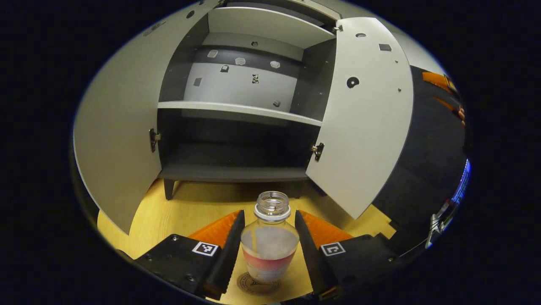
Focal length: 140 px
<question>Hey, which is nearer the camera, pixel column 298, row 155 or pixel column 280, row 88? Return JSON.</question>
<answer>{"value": "pixel column 298, row 155"}</answer>
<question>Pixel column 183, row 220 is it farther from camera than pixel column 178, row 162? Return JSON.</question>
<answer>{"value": false}</answer>
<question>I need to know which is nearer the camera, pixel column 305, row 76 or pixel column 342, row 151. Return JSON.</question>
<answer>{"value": "pixel column 342, row 151"}</answer>
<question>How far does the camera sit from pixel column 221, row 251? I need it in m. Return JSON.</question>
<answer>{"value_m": 0.066}</answer>
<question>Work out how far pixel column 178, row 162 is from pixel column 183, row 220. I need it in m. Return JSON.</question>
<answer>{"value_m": 0.180}</answer>
